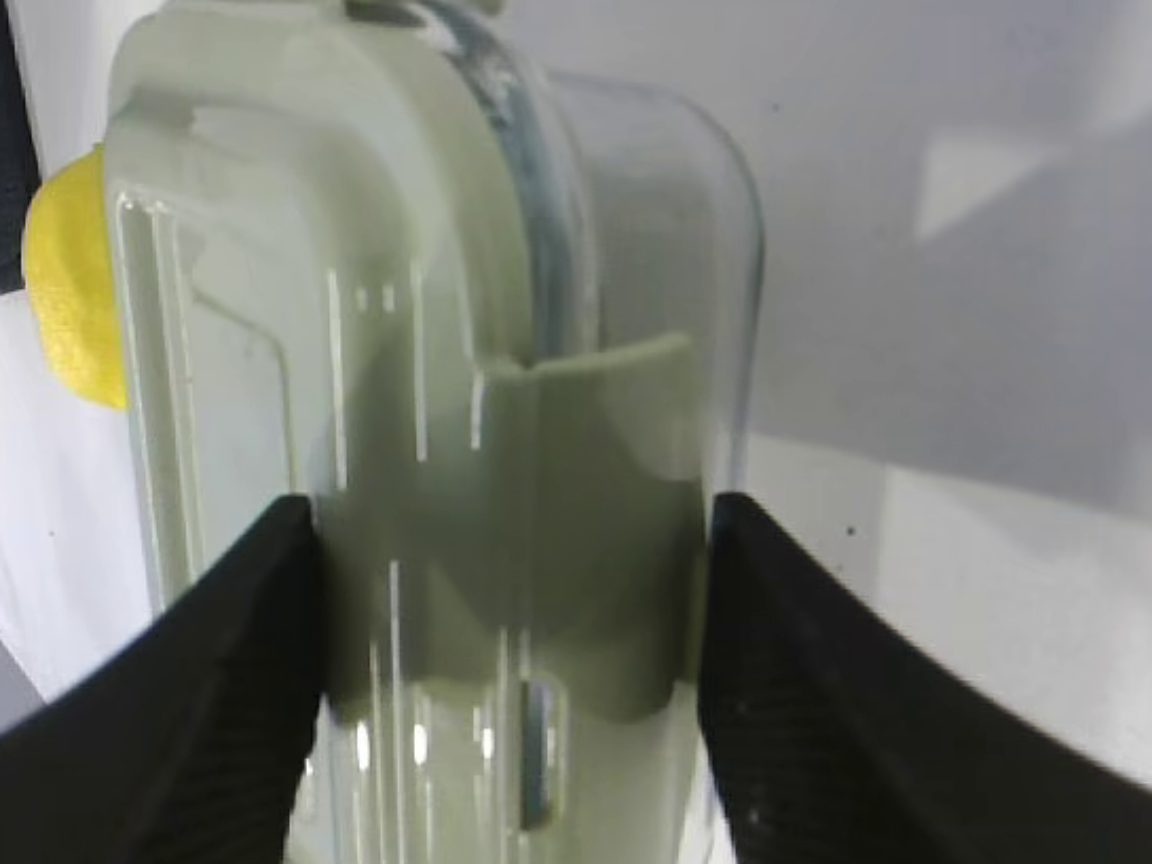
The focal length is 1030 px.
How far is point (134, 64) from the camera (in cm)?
14.2
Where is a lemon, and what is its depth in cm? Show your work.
Position in the image: (72, 294)
Edges: (59, 171), (82, 398)
Apparent size = √((82 - 59)² + (398 - 171)²) = 228 px
True size ≈ 5.8 cm
Depth = focal length × true size / apparent size = 1030 × 5.8 / 228 = 26.2 cm
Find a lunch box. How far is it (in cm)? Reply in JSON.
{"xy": [428, 303], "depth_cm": 9.7}
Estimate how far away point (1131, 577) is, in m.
0.11
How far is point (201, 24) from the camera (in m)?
0.13
